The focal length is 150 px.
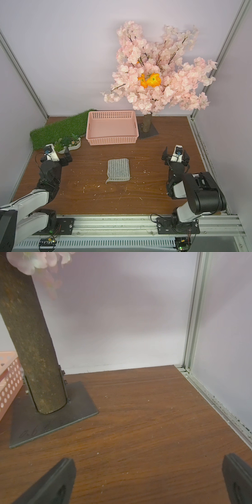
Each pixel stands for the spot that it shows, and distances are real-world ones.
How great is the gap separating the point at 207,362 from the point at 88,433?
38.7cm

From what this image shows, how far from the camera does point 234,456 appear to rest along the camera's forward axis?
8.2 centimetres

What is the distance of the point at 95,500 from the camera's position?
201 mm

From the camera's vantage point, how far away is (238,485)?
0.07 meters

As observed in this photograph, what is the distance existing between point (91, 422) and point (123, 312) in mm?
306

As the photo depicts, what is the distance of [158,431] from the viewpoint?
11.31 inches

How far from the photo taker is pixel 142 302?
0.45m

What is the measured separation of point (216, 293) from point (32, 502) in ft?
1.66

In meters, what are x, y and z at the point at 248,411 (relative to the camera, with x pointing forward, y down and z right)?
(0.332, 0.073, 0.288)

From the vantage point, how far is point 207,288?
0.42m

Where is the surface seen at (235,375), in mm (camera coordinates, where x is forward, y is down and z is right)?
(360, -6, 276)

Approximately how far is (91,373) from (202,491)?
406 millimetres

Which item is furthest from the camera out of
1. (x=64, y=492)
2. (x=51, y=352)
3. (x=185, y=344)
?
(x=185, y=344)

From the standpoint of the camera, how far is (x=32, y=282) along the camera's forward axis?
244 mm

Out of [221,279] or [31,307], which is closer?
[31,307]

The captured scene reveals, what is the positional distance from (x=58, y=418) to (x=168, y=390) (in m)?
0.27

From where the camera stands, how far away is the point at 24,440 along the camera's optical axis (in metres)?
0.29

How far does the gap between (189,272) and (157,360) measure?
0.27 metres

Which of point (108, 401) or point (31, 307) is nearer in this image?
point (31, 307)

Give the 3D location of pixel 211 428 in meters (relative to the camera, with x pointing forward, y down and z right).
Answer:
(0.283, 0.092, 0.167)

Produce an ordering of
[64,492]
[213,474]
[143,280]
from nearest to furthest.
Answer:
[64,492], [213,474], [143,280]

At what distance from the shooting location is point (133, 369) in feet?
1.69

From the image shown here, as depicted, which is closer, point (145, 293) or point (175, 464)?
point (175, 464)
